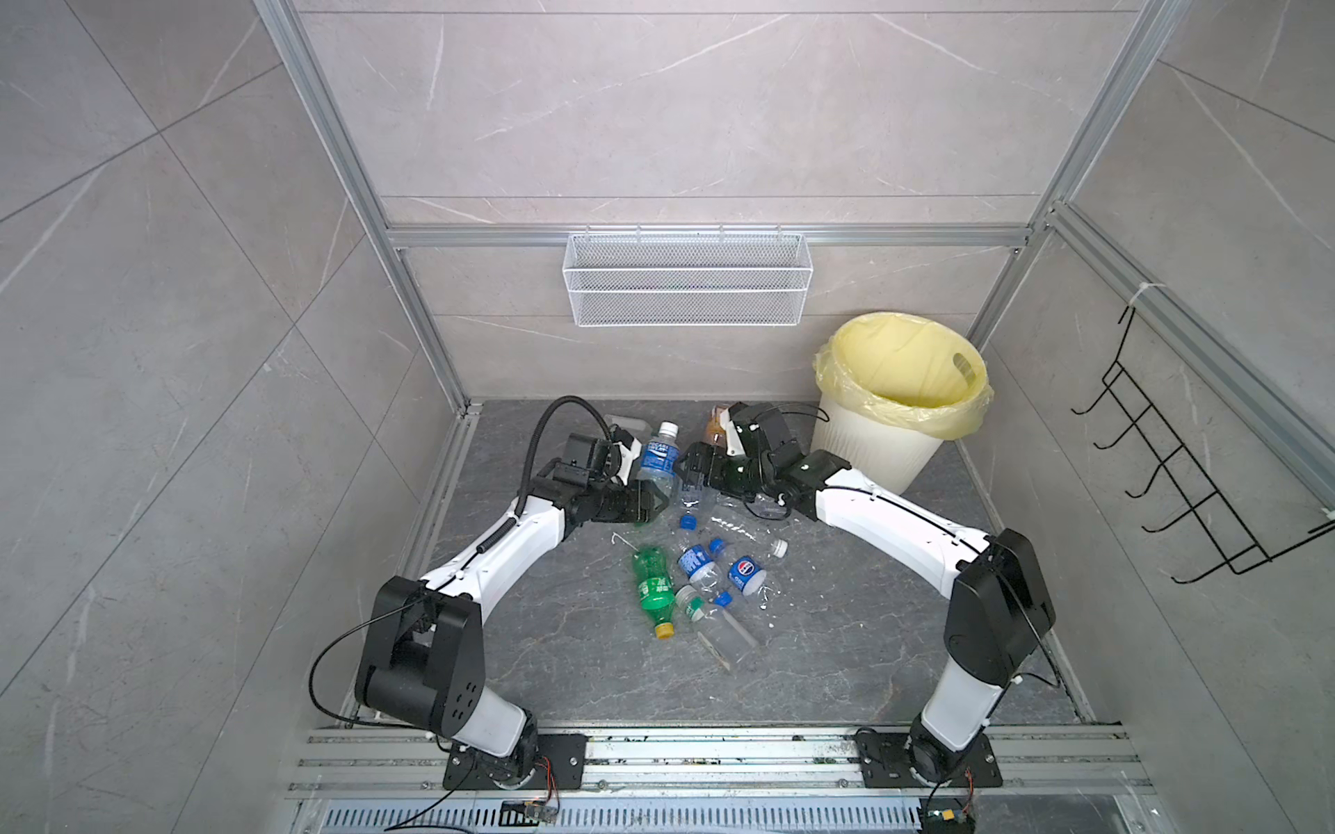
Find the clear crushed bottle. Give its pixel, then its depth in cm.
(746, 532), 94.7 cm
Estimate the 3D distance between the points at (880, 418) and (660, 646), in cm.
53.2
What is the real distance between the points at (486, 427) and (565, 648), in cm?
56.7
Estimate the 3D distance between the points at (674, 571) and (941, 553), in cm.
54.2
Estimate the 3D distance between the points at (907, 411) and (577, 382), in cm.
76.3
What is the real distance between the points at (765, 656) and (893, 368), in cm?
62.3
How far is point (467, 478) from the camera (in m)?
1.094
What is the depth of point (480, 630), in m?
0.461
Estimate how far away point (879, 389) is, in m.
1.098
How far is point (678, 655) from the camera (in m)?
0.853
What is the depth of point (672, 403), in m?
1.239
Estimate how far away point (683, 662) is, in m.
0.845
